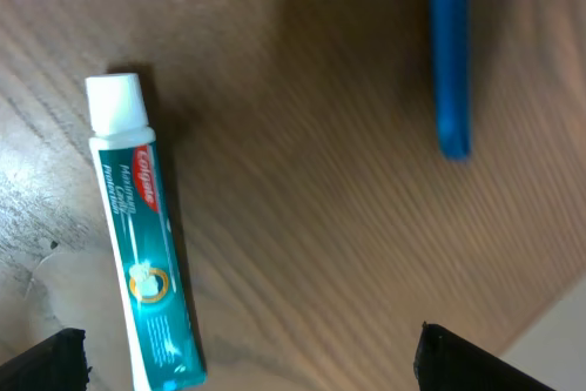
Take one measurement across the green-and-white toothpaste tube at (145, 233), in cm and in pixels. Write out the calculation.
Physical size: about 2.2 cm
Edge pixels: (111, 240), (170, 229)
Apparent size = sqrt((170 - 111)^2 + (240 - 229)^2) = 60 px
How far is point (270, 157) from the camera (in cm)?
16.0
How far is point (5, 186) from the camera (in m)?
0.141
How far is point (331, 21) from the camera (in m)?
0.148
